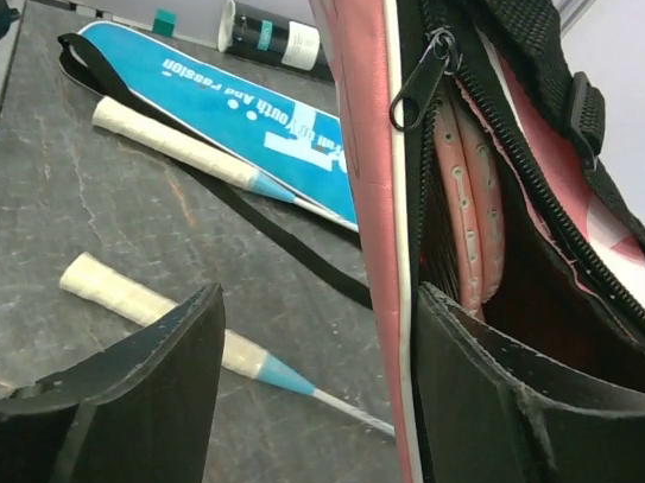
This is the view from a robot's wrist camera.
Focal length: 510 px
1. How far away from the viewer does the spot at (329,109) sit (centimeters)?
Roughly 68.2 cm.
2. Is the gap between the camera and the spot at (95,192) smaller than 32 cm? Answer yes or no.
No.
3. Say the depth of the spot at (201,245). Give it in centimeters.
46.1 cm.
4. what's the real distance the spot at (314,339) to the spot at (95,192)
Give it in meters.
Somewhere around 0.230 m.
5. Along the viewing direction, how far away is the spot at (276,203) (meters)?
Maybe 0.534 m.
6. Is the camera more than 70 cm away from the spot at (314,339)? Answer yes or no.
No.
